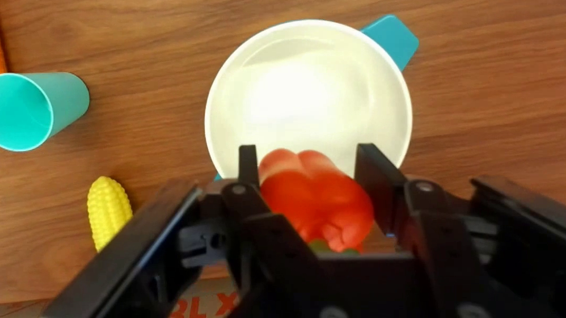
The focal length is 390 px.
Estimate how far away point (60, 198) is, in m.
0.32
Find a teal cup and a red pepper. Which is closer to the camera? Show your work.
Teal cup: pixel (27, 103), depth: about 27.8 cm
Red pepper: pixel (312, 193), depth: about 14.6 cm
Comparison: 14.6 < 27.8
Closer: red pepper
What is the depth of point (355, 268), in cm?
9.2
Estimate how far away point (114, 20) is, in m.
0.29
